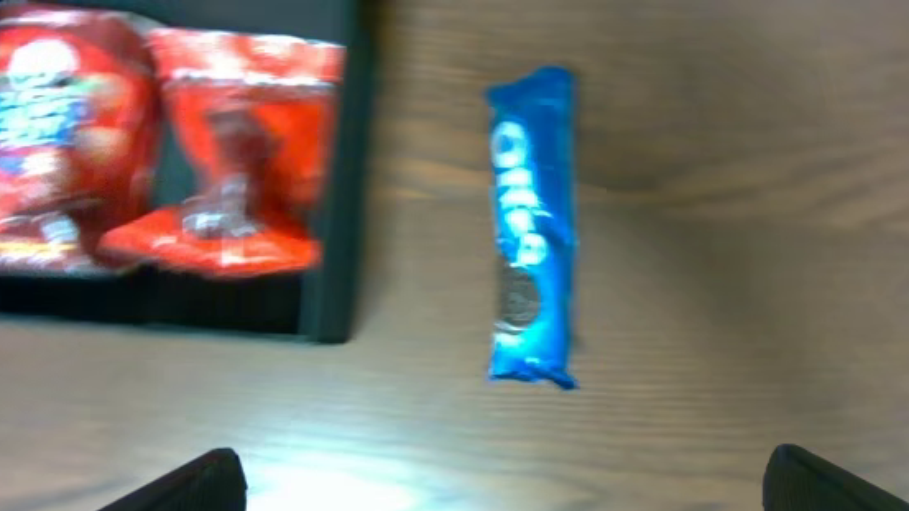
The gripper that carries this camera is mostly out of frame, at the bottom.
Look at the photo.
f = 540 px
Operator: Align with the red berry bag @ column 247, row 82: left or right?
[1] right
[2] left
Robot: 2
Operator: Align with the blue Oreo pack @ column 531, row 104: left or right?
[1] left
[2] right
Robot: 2
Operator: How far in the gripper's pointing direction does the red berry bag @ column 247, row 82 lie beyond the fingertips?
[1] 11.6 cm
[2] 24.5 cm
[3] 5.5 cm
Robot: 2
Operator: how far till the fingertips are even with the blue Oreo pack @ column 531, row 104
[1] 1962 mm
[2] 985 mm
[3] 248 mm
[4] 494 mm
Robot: 3
